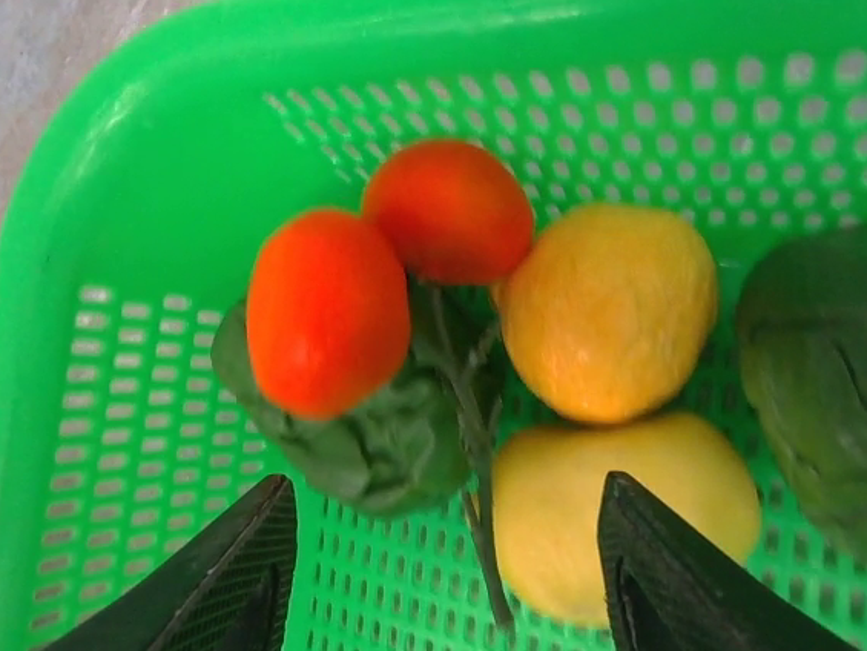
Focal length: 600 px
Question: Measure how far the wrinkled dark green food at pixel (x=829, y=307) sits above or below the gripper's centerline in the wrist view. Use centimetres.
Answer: 2.0 up

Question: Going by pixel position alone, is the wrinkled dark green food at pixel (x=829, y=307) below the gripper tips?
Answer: no

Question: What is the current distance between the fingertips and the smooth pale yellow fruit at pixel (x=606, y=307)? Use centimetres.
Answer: 5.8

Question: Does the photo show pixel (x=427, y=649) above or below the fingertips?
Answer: below

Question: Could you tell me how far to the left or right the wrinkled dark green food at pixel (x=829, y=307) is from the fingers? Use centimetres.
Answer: 7.3 right

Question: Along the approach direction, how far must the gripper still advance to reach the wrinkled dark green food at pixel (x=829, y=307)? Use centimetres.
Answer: 3.0

